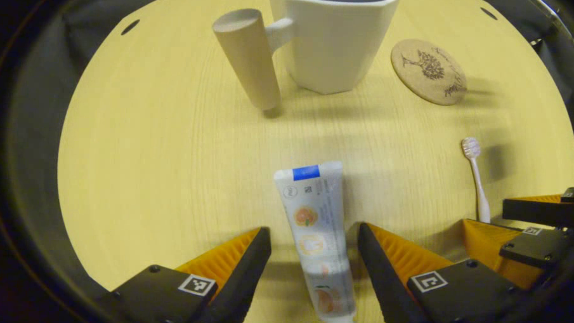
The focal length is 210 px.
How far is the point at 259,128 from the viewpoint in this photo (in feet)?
0.576

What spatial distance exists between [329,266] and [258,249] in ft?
0.173

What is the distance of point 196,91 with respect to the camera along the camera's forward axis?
0.194 meters

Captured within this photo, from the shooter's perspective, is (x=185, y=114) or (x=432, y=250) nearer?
(x=432, y=250)

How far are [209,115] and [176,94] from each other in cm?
6.5

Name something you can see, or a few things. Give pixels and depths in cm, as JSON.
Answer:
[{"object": "pale wooden table", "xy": [160, 124], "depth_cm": 19.2}]

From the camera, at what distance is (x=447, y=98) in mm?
156

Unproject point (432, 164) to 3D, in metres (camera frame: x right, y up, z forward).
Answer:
(0.134, -0.006, 0.151)

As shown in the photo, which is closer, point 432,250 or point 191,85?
point 432,250

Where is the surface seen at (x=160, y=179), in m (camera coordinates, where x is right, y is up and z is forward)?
(-0.133, -0.024, 0.179)

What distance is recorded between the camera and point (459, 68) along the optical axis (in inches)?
6.23

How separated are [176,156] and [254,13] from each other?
16.4 cm

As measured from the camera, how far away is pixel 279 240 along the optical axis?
6.10 inches

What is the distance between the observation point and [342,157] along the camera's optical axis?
16.3 centimetres

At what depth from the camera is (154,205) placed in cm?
17.5

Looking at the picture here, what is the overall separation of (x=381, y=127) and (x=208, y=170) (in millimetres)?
162

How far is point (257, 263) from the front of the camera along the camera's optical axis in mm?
117
